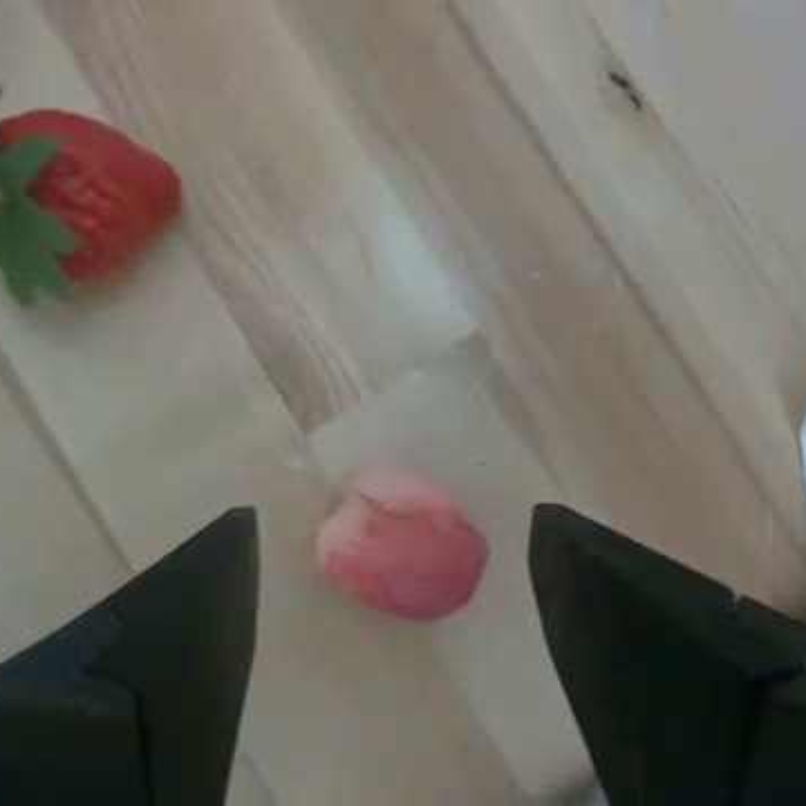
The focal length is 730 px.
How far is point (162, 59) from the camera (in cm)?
15.7
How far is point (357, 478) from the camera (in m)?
0.152
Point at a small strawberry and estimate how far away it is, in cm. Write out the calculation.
Location: (79, 204)
Endpoints: (9, 286), (77, 115)
Size in the image = √((77 − 9)² + (286 − 115)²) = 184 px
Real size ≈ 3.4 cm
Distance from the camera = focal length × real size / size in the image = 730 × 3.4 / 184 = 13.5 cm
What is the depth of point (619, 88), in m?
0.162
